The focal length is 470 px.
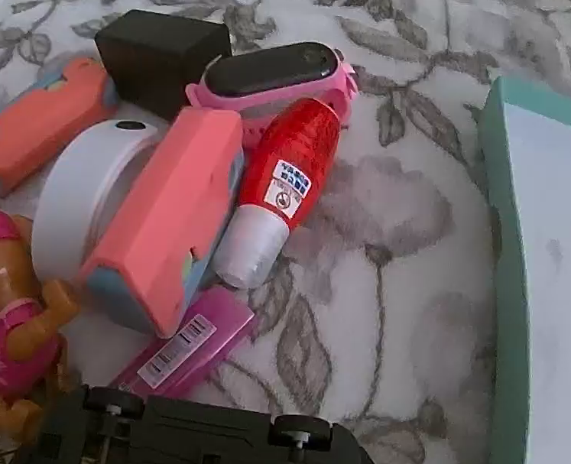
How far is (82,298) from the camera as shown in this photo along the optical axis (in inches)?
4.67

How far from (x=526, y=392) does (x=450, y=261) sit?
0.062 meters

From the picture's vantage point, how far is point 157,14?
17.9 cm

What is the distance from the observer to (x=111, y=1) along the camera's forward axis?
0.811ft

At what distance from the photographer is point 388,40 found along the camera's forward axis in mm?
232

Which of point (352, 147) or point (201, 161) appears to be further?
point (352, 147)

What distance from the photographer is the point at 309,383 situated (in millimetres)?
138

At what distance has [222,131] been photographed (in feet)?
0.451

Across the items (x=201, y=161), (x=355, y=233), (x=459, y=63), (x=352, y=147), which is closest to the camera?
(x=201, y=161)

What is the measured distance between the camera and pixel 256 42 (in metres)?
0.225

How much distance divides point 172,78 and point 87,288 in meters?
0.094

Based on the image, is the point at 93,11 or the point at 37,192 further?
the point at 93,11

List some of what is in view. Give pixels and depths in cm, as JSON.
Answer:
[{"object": "teal-rimmed white tray", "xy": [505, 245], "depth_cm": 15.0}, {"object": "pink watch", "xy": [277, 72], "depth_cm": 14.7}, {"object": "red bottle", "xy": [287, 175], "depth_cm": 15.5}, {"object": "black cube", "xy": [156, 56], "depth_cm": 16.5}, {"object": "coral box", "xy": [172, 213], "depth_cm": 11.8}, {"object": "white tape roll", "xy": [79, 197], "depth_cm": 11.9}]

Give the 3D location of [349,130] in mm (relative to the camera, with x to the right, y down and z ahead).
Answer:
(28, -43, 195)

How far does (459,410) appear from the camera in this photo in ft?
0.446

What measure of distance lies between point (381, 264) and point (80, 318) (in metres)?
0.104

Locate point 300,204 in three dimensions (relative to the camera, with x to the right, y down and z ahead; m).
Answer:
(0.005, -0.009, 0.157)

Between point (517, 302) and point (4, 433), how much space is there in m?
0.156
